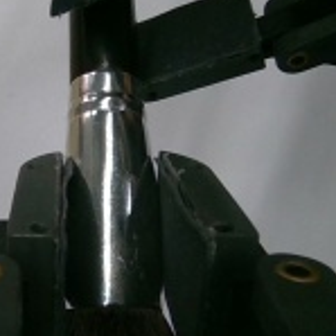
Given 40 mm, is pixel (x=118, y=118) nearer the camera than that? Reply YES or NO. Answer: NO.
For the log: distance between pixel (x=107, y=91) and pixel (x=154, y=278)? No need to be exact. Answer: 36 mm.
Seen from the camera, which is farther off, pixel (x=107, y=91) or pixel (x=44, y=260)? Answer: Pixel (x=107, y=91).
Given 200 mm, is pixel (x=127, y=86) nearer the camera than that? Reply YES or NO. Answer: YES.
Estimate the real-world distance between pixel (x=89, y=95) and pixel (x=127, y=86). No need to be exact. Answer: 8 mm.
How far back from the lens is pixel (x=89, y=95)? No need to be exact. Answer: 93 mm.
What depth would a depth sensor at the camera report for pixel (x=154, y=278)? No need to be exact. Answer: 87 mm.
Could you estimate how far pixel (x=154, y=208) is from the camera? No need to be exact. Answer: 93 mm.
